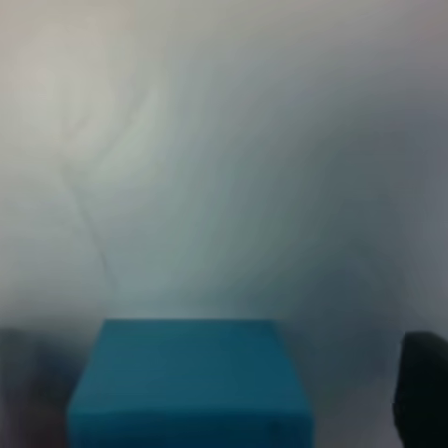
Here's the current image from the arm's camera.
please estimate depth for the blue block
In mm, please. Number only. -> 103
